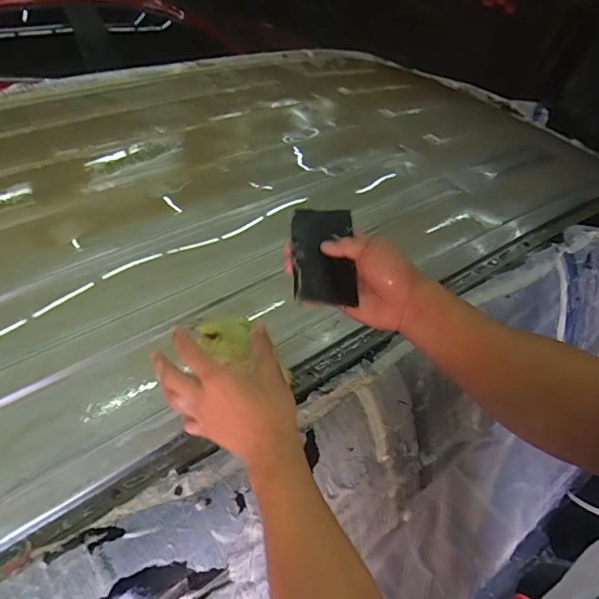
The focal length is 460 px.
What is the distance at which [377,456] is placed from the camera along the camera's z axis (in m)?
0.620

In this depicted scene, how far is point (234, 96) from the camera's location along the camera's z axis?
121.9cm

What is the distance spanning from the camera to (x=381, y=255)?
47.6 centimetres

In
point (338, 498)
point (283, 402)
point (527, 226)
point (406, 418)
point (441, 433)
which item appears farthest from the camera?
point (527, 226)

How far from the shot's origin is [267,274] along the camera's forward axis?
2.273ft

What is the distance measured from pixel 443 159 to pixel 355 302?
894 mm

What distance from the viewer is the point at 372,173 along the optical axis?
1.077 meters

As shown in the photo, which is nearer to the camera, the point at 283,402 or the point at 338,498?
the point at 283,402

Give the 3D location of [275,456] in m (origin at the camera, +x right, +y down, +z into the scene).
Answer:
(-0.020, 0.132, 0.386)

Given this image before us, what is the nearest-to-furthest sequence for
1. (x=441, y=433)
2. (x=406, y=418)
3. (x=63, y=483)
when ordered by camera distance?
1. (x=63, y=483)
2. (x=406, y=418)
3. (x=441, y=433)

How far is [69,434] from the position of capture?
20.53 inches

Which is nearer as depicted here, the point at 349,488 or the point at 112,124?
the point at 349,488

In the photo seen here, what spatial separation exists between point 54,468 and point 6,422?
0.082m

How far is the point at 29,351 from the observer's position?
1.895ft

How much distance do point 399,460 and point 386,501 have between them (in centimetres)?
6.3

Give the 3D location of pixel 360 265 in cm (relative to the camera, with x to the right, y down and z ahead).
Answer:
(6.5, -3.6, 48.7)

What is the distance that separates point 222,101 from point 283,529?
3.723 feet

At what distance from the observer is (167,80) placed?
4.408 feet

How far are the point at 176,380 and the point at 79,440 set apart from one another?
16.5cm

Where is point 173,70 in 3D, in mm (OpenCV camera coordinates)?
(-367, -665, 1340)

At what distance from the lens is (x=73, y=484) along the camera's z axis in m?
0.485

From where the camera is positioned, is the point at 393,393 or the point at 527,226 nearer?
the point at 393,393

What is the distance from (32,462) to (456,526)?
0.710 m
